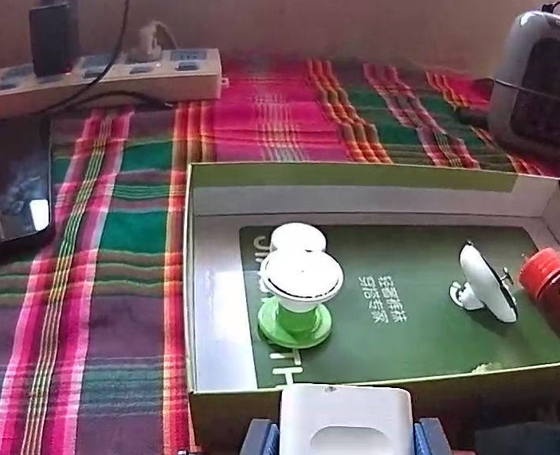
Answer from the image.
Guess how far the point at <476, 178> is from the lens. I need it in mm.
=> 291 mm
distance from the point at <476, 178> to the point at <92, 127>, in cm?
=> 28.9 cm
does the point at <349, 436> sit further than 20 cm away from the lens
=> No
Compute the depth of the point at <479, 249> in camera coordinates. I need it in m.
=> 0.282 m
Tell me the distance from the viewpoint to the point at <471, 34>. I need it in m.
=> 0.526 m
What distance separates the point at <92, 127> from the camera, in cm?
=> 37.1 cm
